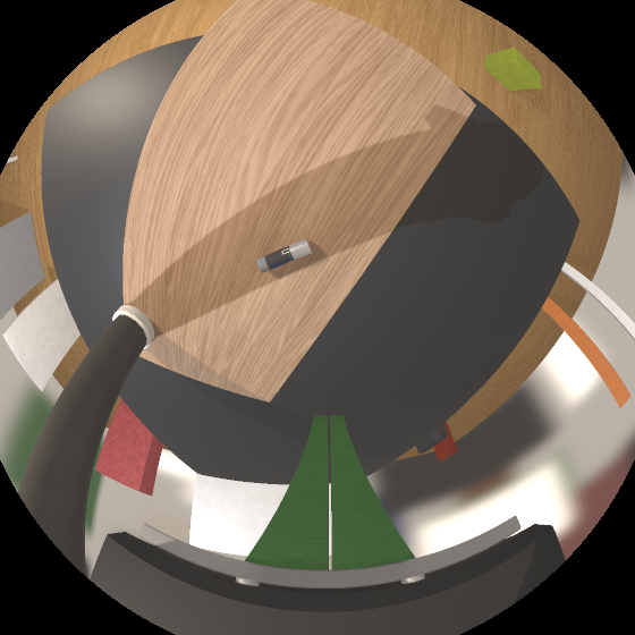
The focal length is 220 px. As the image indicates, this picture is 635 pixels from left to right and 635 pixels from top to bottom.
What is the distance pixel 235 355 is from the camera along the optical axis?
1.161ft

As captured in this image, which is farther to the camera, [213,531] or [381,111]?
[213,531]

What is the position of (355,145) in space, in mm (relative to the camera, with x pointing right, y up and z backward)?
(41, 187, -181)

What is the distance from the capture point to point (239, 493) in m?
1.030

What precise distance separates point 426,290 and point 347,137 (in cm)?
24.1

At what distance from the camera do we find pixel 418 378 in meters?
0.445

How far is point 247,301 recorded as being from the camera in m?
0.291

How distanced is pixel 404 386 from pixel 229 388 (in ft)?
1.275

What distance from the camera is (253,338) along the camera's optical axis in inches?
13.12

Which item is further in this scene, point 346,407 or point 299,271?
point 346,407

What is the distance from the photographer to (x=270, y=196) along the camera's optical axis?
211 millimetres

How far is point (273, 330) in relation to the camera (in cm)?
32.6

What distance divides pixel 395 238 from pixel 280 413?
0.449 metres

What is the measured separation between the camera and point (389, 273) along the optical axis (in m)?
0.282

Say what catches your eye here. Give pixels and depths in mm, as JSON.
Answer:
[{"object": "battery", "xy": [284, 255], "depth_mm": 238}]

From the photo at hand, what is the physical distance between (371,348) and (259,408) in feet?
0.983

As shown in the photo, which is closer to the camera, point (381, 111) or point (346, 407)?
point (381, 111)

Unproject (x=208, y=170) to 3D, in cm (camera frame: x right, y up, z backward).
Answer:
(-12.3, 16.5, -18.2)
